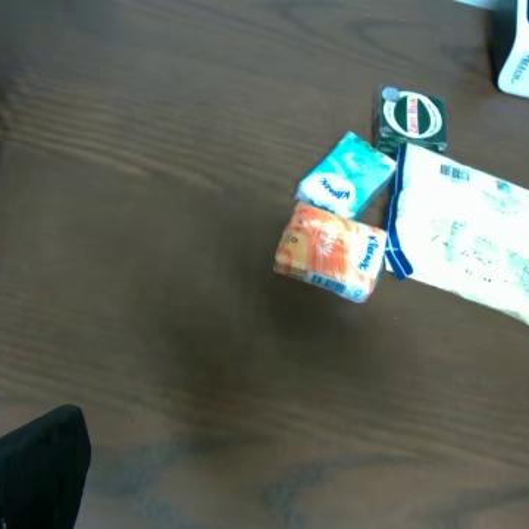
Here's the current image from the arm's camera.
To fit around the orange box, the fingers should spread 7.4 cm.
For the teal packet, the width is 4.8 cm.
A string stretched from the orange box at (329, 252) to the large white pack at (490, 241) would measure 12.3 cm.
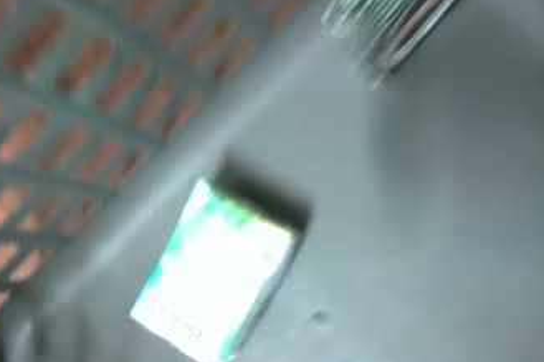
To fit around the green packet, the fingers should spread 5.3 cm.
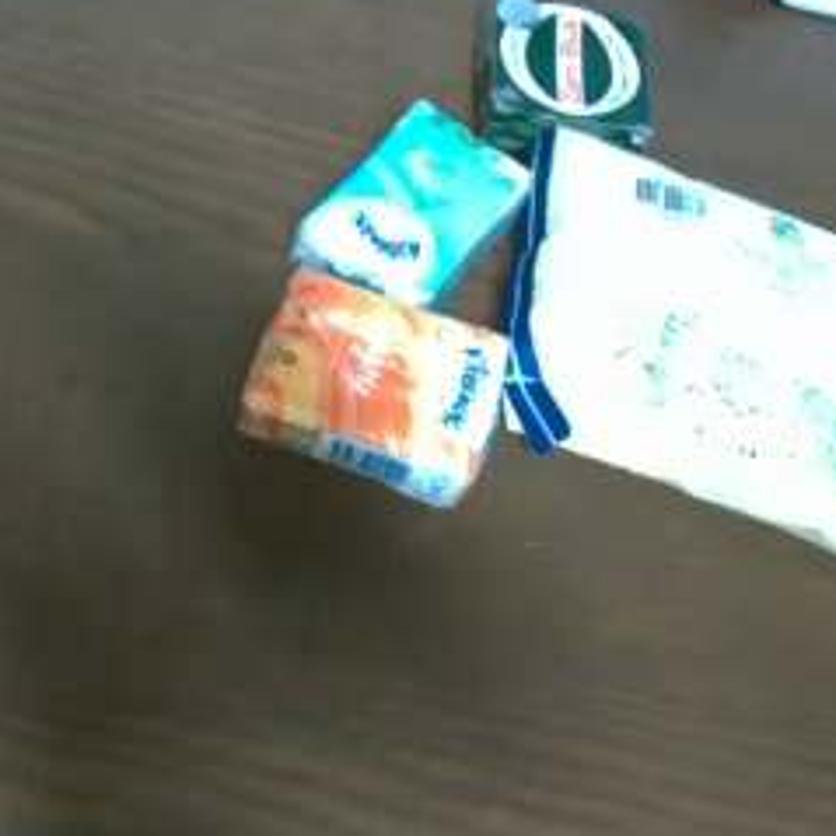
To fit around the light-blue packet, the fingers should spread 4.9 cm.
